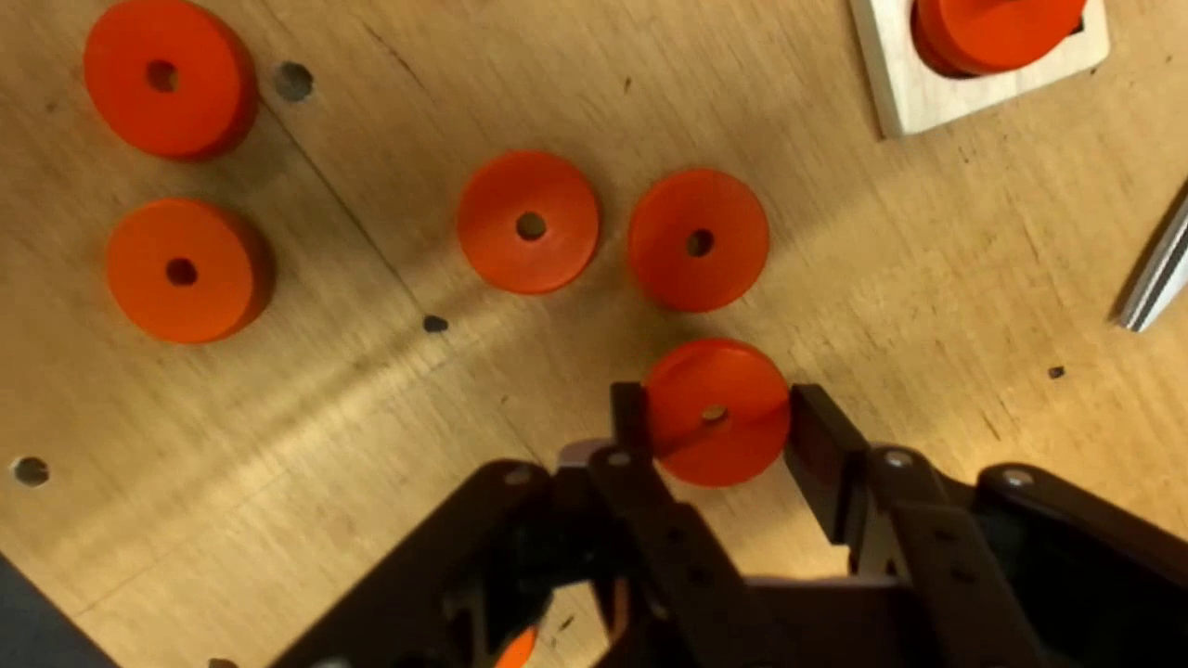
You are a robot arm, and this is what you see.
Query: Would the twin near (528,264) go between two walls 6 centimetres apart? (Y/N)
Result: Y
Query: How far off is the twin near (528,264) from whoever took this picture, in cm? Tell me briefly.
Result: The twin near (528,264) sits about 17.3 centimetres away.
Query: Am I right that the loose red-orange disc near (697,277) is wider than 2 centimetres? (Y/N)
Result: Y
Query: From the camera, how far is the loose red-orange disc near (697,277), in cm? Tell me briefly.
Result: About 17.6 centimetres.
